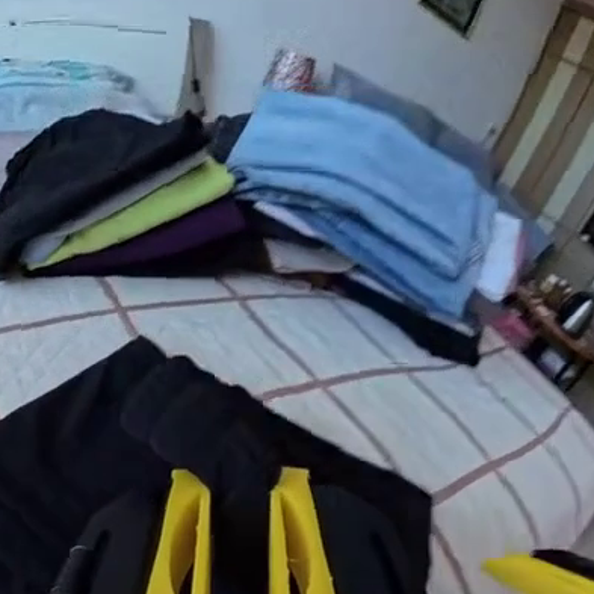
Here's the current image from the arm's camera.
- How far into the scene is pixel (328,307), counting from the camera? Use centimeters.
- 82.1 cm.
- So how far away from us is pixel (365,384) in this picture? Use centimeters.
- 63.9 cm.
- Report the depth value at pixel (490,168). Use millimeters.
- 3903 mm.
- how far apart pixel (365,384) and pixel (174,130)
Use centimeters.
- 45.7 cm.
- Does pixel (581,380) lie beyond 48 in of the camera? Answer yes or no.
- Yes.
